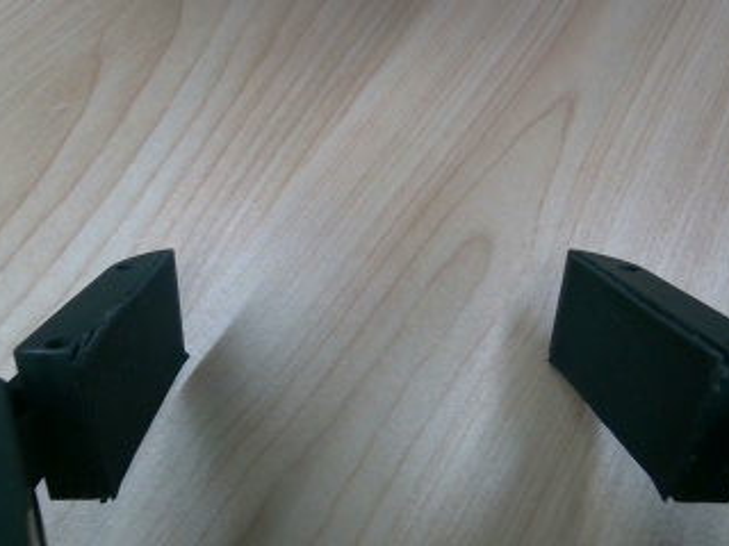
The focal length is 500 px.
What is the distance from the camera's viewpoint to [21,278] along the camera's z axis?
0.376 ft

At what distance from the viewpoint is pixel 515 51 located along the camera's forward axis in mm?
142

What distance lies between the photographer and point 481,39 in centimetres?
14.4

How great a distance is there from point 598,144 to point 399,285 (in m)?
0.063

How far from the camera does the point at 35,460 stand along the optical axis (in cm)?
6.1

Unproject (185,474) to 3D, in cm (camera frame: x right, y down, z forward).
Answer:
(-3.6, 4.0, 9.5)

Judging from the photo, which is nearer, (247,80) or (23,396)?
(23,396)

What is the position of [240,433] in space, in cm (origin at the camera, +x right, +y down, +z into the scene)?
(-2.5, 3.3, 9.9)

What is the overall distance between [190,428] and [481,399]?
2.35 inches

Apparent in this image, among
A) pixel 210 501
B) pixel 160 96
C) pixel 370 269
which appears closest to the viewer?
pixel 210 501

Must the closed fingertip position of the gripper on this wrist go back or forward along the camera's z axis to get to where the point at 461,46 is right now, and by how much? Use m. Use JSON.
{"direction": "forward", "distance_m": 0.029}

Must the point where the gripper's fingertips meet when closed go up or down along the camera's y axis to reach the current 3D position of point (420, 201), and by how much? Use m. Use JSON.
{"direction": "up", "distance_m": 0.025}

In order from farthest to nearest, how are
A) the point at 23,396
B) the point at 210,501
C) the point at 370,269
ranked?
the point at 370,269 → the point at 210,501 → the point at 23,396

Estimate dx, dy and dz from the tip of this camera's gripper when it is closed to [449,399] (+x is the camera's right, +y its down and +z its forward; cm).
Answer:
(1.6, 1.8, -1.2)

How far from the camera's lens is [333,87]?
0.138 meters

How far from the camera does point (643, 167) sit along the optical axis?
0.124 meters

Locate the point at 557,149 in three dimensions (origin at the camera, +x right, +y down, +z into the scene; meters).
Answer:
(0.048, -0.031, 0.127)

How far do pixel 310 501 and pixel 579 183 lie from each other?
9.5 cm

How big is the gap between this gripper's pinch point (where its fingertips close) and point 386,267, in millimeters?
10

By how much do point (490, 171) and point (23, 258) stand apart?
0.388 feet

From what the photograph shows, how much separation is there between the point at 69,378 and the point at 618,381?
0.077 meters

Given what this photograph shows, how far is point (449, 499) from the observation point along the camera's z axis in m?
0.093

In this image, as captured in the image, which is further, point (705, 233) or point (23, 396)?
point (705, 233)

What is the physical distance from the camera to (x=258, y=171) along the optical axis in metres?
0.126

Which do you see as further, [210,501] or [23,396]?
[210,501]

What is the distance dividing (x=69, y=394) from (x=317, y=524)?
5.3cm

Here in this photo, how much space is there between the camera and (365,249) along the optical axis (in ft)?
0.381
